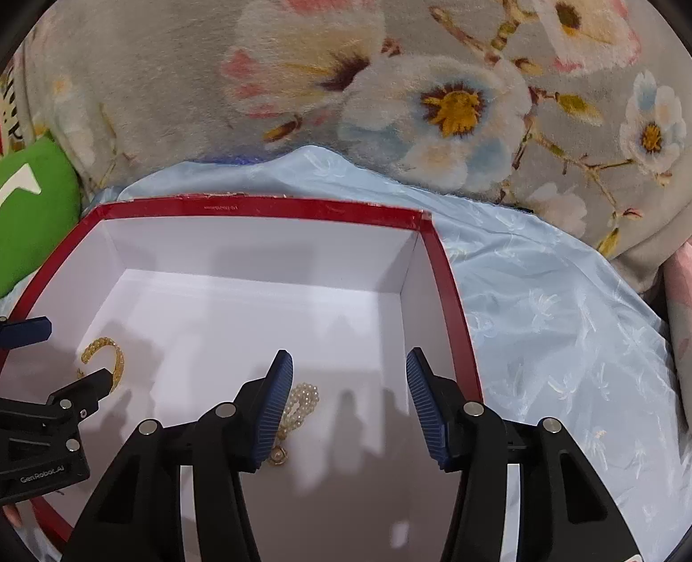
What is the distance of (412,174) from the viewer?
31.4 centimetres

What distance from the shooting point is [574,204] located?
0.945ft

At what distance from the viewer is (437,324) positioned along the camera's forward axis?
15.3 cm

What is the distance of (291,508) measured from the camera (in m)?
0.126

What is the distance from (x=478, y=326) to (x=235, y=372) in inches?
8.35

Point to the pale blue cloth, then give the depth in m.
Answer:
(551,310), 0.231 m

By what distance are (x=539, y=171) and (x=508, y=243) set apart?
117mm

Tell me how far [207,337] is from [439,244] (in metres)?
0.188

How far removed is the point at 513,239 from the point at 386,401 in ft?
0.798

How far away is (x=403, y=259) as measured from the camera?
0.706ft

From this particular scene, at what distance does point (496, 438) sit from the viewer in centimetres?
5.8

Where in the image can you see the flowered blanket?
[305, 78]

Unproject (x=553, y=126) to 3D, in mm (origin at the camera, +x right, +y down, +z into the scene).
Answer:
(241, -184, 218)

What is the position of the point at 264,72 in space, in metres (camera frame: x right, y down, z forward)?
(-0.089, -0.224, 0.225)

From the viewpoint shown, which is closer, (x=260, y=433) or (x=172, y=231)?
(x=260, y=433)

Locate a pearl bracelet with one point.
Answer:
(301, 404)

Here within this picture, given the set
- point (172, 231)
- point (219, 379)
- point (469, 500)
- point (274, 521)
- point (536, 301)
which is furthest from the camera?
point (536, 301)

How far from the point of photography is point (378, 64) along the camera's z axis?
214mm

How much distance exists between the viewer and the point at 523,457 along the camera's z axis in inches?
2.28

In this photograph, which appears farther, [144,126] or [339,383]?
[144,126]
